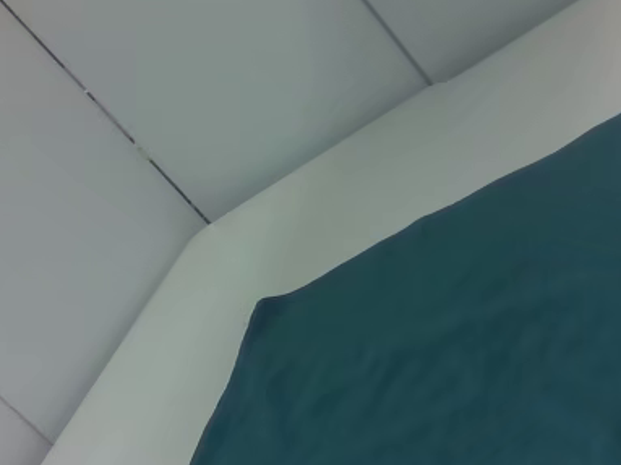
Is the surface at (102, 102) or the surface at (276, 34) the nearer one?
surface at (276, 34)
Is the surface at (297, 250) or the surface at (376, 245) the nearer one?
surface at (376, 245)
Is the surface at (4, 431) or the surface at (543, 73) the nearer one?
surface at (543, 73)
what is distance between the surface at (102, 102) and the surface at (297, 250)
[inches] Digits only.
16.1
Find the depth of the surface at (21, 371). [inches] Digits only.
39.9
